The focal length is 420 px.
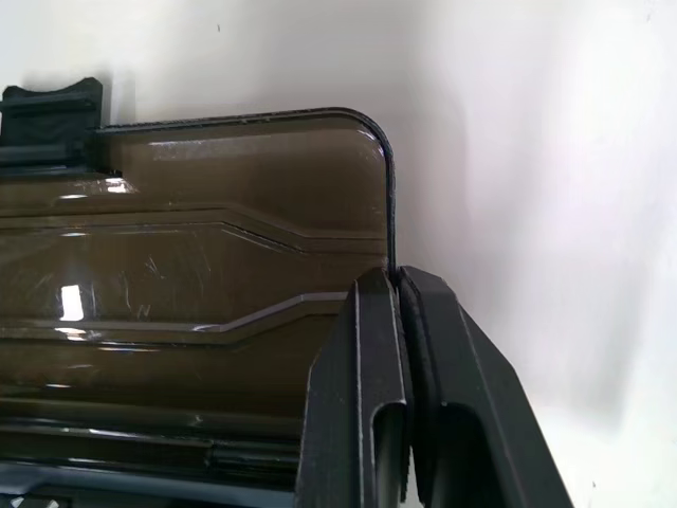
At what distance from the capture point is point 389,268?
0.313 feet

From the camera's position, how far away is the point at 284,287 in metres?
0.105

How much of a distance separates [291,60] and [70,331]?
0.100 m

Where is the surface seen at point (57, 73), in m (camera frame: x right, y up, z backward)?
(-0.086, 0.056, -0.128)

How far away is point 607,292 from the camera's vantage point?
3.99 inches

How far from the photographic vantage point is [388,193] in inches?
3.79

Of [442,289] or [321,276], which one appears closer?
[442,289]

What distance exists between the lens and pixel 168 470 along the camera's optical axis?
97 millimetres

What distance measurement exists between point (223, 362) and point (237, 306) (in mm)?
16

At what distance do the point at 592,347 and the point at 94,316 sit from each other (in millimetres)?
133

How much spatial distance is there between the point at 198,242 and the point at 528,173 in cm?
8.6

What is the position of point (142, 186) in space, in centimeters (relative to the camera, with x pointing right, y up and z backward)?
(-5.1, 1.8, -11.1)

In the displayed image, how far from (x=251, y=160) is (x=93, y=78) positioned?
0.062 m

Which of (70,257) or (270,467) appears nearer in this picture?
(270,467)

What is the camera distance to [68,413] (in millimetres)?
113

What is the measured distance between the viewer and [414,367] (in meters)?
0.066

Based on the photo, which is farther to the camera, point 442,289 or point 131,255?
point 131,255

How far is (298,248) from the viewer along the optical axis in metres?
0.104

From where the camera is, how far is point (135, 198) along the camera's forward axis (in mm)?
112

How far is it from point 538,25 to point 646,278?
68mm

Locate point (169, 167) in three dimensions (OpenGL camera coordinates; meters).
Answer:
(-0.043, 0.023, -0.109)
